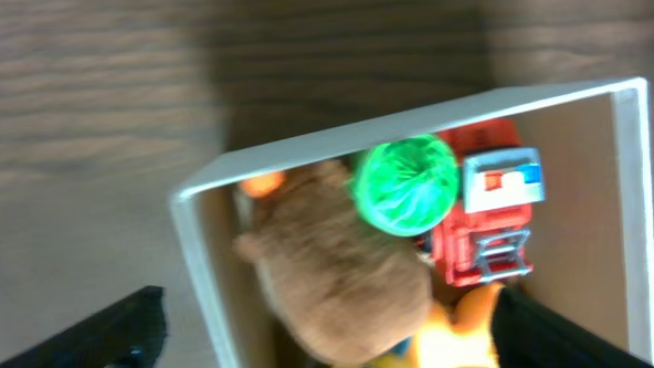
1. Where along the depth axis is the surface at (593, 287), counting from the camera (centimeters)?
I'd estimate 19.6 cm.
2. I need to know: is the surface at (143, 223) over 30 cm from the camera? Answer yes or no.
no
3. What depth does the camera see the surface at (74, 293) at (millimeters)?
The surface at (74, 293) sits about 234 mm away.
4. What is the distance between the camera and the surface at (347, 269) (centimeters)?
Approximately 16.3 cm.
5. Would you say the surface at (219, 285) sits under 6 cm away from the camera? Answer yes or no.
no
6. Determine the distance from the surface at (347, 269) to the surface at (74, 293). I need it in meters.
Roughly 0.193 m in a straight line.
